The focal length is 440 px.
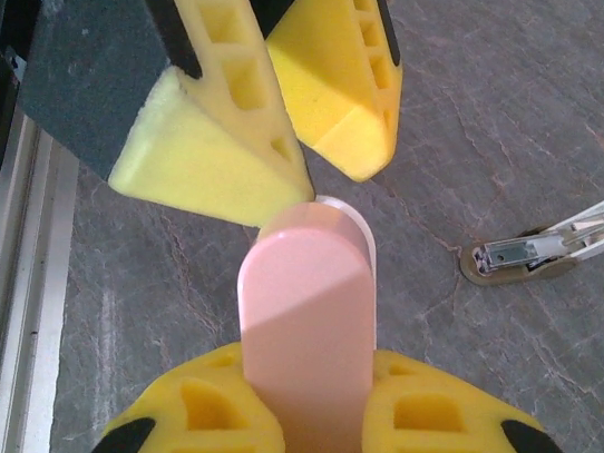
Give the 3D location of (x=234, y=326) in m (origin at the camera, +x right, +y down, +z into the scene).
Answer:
(-0.038, 0.057, 0.254)

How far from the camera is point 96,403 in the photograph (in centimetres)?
23.4

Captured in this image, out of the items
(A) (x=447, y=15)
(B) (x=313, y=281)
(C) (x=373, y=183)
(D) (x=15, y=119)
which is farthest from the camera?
(A) (x=447, y=15)

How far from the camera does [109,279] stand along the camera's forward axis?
26.7cm

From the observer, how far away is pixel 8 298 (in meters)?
0.264

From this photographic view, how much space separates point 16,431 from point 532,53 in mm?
458

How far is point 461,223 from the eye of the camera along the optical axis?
0.288m

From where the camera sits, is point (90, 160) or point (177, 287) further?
point (177, 287)

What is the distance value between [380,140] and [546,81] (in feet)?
1.020

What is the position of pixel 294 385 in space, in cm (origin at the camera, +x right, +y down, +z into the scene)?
(-0.1, 2.6, 7.2)

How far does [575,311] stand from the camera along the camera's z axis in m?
0.258

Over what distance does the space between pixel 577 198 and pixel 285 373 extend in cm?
30.5

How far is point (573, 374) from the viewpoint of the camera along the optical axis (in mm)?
240

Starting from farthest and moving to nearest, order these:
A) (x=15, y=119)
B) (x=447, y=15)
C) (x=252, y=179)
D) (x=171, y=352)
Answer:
(x=447, y=15)
(x=15, y=119)
(x=171, y=352)
(x=252, y=179)

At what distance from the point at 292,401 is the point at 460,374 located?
0.199 metres

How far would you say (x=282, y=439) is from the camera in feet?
0.204

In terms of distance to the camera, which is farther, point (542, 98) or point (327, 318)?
point (542, 98)

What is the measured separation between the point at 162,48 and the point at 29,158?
0.988 ft

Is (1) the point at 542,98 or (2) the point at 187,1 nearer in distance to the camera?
(2) the point at 187,1

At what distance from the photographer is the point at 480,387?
0.778 ft

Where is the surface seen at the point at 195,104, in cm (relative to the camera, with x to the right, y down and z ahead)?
(-1.8, -2.1, 7.3)

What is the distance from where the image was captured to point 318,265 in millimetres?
66

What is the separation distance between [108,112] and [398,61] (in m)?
0.095
